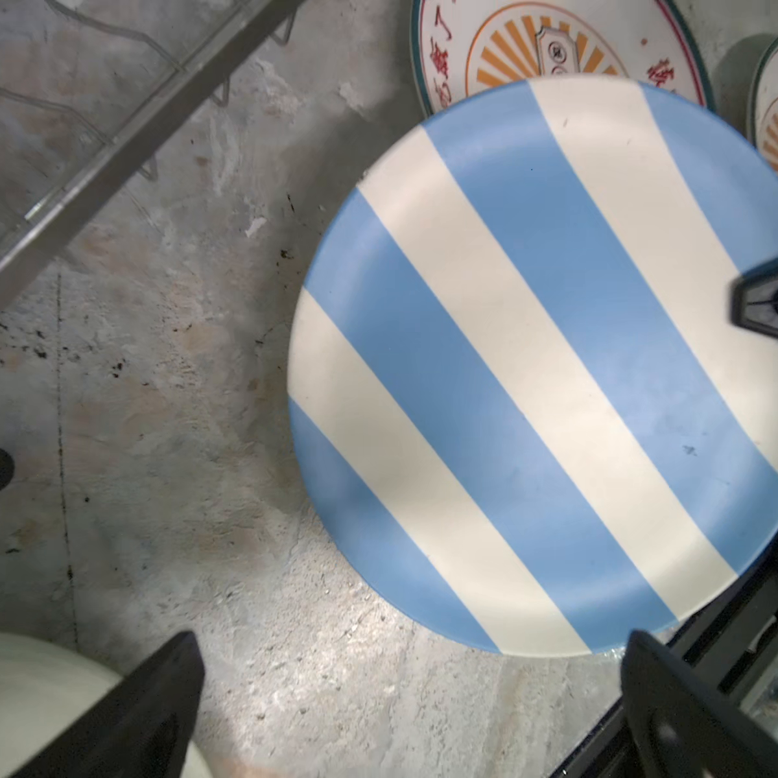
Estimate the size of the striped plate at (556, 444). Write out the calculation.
Physical span ~ 20.3 cm
Edge pixels: (516, 83), (597, 651)
Apparent span = sqrt((597 - 516)**2 + (651 - 83)**2) = 574 px
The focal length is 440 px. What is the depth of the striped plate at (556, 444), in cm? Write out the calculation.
Depth = focal length * physical span / apparent span = 440 * 20.3 / 574 = 15.6 cm
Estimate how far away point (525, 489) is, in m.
0.171
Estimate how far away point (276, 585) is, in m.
0.183
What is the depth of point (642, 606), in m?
0.184
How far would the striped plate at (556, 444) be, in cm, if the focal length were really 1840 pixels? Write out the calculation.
Depth = focal length * physical span / apparent span = 1840 * 20.3 / 574 = 65.1 cm
